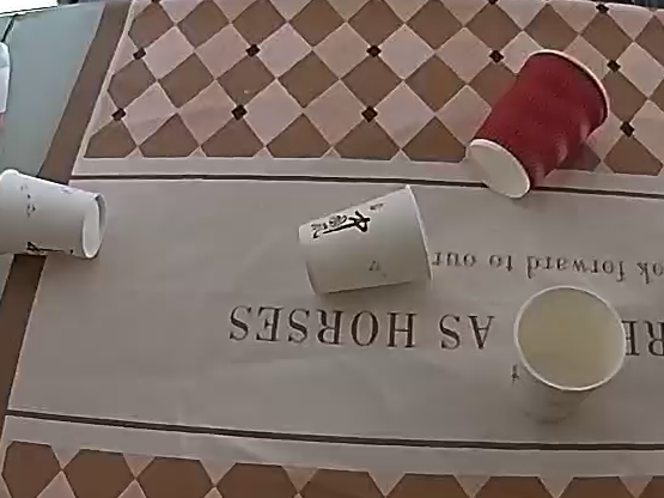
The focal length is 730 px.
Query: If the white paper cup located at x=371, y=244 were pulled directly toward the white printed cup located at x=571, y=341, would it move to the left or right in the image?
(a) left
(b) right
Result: b
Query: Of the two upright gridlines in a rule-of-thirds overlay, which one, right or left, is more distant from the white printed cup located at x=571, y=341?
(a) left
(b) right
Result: a
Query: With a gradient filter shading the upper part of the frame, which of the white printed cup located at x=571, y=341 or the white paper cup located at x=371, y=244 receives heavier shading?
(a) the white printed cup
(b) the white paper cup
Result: b
